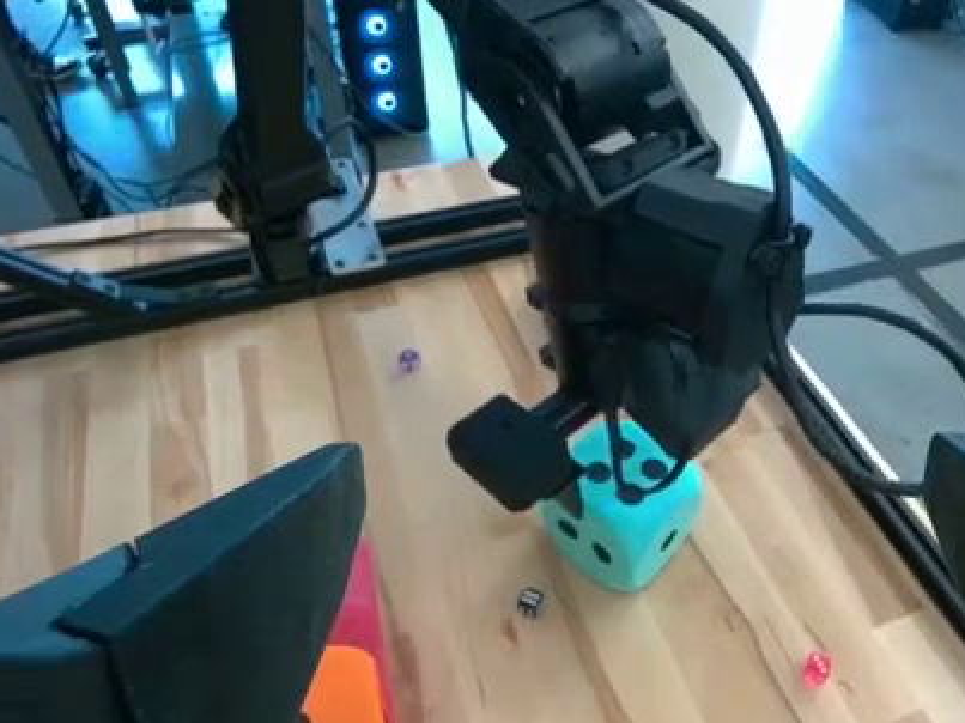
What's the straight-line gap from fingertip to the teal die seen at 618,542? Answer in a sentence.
The gap between the jaw tips and the teal die seen at 618,542 is about 378 mm.
